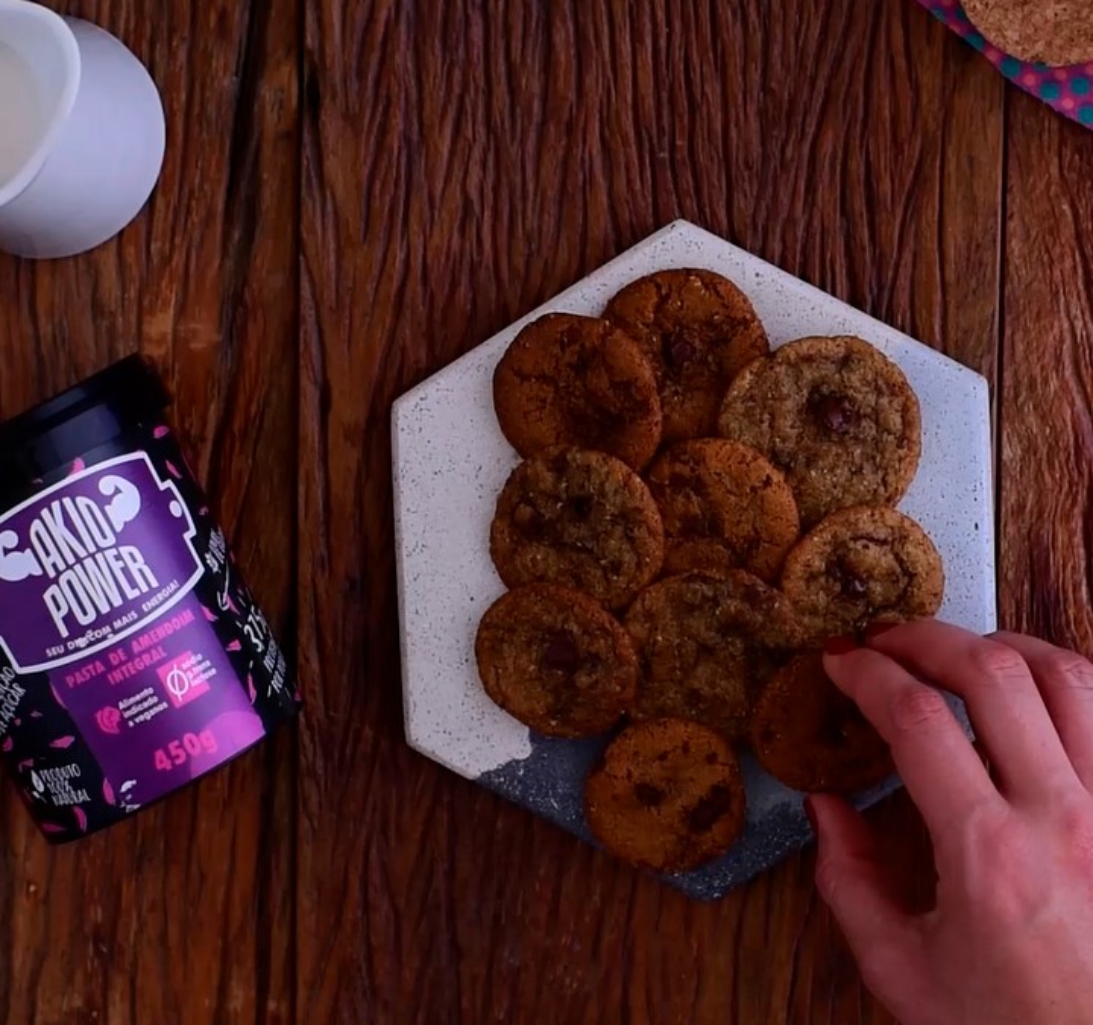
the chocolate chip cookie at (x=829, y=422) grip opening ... 0.064 meters
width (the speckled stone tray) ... 0.197 meters
